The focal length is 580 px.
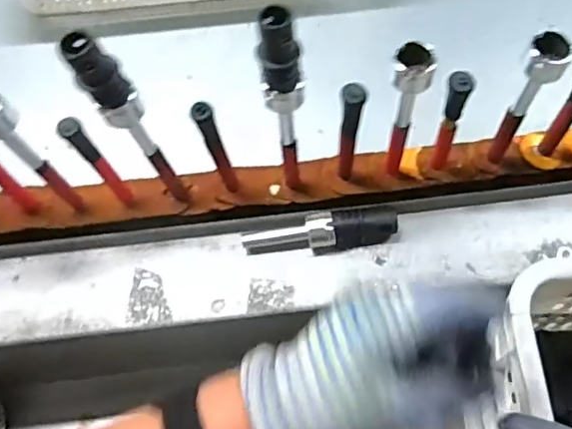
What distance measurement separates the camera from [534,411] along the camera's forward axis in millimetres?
418

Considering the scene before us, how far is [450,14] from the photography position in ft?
2.395

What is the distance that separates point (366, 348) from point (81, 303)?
0.373 meters

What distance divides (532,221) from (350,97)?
0.807 feet

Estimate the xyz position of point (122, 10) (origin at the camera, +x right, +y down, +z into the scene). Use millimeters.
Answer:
(-224, -280, 771)

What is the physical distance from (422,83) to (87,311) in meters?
0.387

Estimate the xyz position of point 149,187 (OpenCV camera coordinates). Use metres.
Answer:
(-0.140, -0.031, 0.606)

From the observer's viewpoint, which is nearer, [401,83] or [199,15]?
[401,83]

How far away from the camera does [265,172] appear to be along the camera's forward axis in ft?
1.955

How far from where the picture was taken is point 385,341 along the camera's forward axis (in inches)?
12.13

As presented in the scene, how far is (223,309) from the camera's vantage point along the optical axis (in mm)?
576

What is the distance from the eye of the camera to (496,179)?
596 millimetres

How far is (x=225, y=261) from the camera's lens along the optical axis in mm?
595

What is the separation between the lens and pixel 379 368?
0.309 m

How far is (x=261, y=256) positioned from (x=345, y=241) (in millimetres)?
88

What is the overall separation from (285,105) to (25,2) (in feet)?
1.646

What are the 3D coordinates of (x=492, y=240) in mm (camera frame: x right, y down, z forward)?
(206, 25, 573)

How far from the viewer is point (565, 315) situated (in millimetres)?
556

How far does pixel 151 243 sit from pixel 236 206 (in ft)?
0.315
